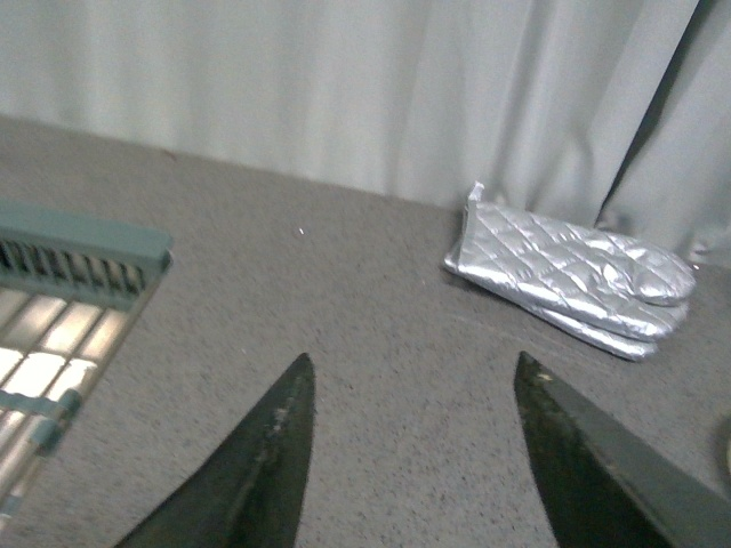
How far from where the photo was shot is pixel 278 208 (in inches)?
20.45

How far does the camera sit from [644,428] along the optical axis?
38.5 cm

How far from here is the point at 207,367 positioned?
1.155 feet

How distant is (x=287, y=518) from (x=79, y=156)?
0.583 m

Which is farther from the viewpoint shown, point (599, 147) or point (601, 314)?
point (599, 147)

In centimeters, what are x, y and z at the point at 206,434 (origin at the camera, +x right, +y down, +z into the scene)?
(-10.9, 10.6, 31.3)

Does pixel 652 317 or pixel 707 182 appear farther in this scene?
pixel 707 182

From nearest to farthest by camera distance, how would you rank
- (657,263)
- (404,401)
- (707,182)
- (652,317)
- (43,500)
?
(43,500) → (404,401) → (652,317) → (657,263) → (707,182)

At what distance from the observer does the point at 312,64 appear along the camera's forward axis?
47.9 centimetres

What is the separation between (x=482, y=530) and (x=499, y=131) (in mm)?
406

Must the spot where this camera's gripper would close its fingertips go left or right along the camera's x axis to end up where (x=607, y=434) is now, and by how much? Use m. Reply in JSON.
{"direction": "right", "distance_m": 0.028}

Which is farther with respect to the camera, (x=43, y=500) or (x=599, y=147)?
(x=599, y=147)

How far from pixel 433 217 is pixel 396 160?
8.2 cm

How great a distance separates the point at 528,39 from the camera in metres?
0.455

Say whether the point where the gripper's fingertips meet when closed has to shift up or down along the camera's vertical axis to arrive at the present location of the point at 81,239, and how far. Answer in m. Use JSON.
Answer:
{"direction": "up", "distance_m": 0.057}

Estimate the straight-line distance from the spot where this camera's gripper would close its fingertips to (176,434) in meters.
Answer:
0.264

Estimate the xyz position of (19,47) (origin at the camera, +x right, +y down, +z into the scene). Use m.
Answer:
(-0.380, -0.257, 0.498)

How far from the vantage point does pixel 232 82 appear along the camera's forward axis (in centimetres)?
49.9

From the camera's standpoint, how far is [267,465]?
0.222ft

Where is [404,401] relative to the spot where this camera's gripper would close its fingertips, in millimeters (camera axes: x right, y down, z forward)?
(21, 76, 256)

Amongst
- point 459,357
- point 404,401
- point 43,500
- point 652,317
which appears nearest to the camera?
point 43,500

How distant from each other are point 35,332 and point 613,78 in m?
0.593

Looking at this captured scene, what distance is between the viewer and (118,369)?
1.120ft

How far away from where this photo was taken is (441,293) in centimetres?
46.0

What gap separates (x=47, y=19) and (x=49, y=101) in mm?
94

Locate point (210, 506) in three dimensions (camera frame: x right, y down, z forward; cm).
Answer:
(-2.1, 3.0, 6.1)

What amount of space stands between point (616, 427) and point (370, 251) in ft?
1.386
